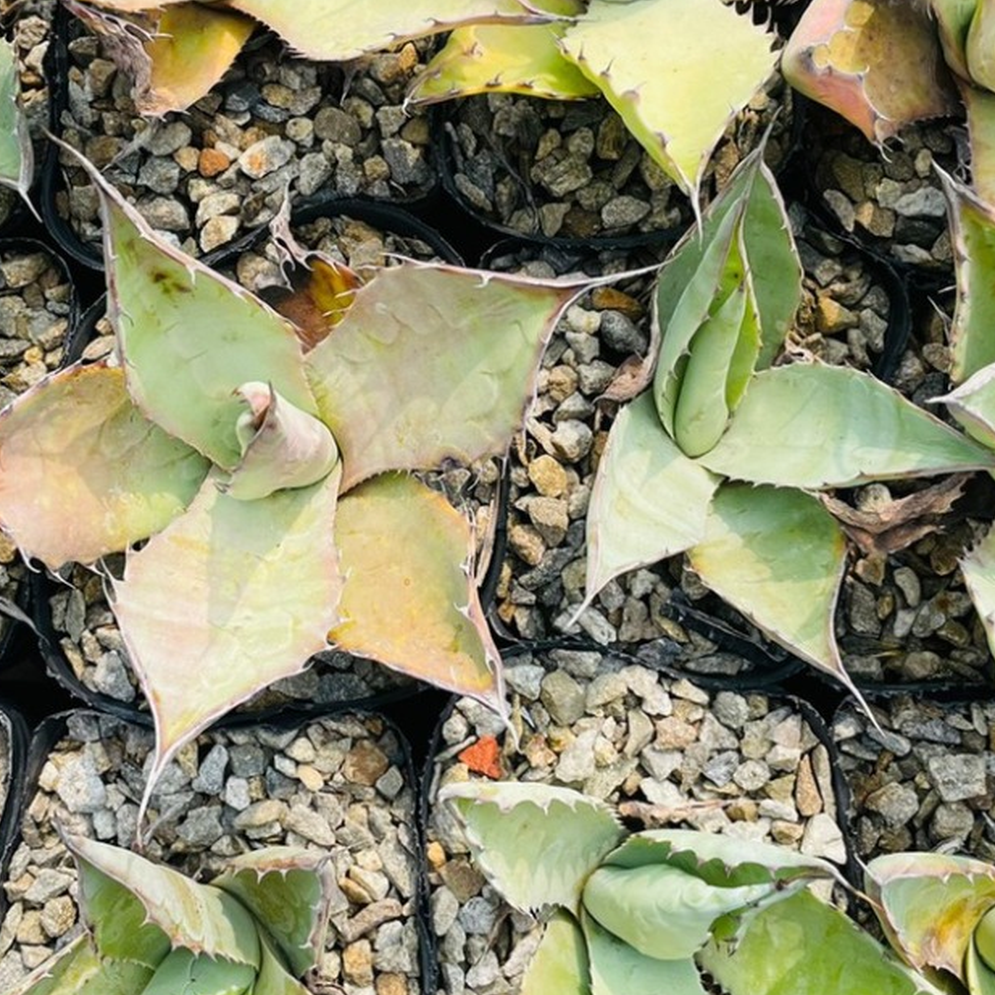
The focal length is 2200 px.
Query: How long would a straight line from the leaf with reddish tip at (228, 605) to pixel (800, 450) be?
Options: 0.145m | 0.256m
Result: 0.145m
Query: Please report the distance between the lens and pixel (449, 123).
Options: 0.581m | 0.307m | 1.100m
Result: 0.581m
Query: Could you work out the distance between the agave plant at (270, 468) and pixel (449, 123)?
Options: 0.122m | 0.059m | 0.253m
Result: 0.122m
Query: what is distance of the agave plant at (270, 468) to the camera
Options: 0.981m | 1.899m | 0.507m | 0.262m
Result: 0.507m
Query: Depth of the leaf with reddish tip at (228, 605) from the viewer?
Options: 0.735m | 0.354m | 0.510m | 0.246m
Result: 0.510m
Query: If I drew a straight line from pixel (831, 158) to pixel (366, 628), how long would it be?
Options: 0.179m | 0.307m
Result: 0.179m
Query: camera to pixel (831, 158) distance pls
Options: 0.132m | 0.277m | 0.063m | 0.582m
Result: 0.582m
